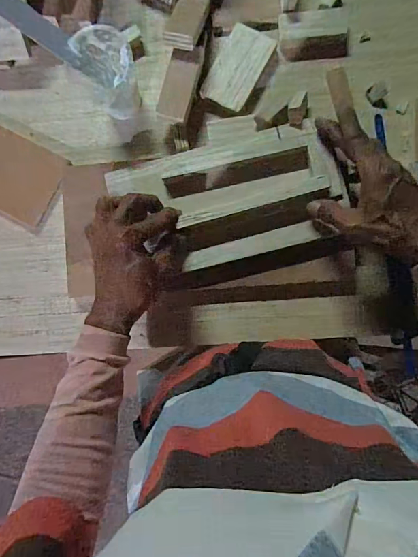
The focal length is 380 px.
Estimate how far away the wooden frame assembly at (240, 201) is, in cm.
42.3
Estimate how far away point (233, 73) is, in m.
0.453
